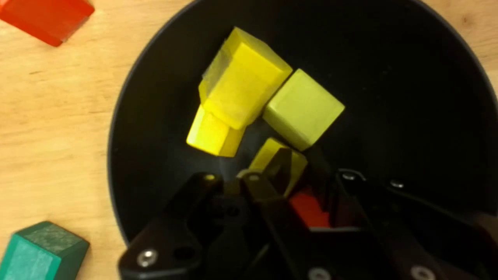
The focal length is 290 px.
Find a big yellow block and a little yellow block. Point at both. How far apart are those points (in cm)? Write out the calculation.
Big yellow block: at (244, 76), depth ≈ 13.8 cm
Little yellow block: at (303, 109), depth ≈ 15.2 cm
Offset across the image ≈ 3.4 cm
Depth offset = 15.2 - 13.8 = 1.4 cm
Distance = √(offset across the image² + depth offset²) = √(3.4² + 1.4²) = 3.7 cm
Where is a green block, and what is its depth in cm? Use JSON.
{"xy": [45, 252], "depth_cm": 18.0}
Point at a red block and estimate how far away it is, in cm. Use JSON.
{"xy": [49, 18], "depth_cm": 18.4}
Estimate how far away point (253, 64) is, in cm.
13.5
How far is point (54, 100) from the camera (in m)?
0.205
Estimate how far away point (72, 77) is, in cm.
20.3
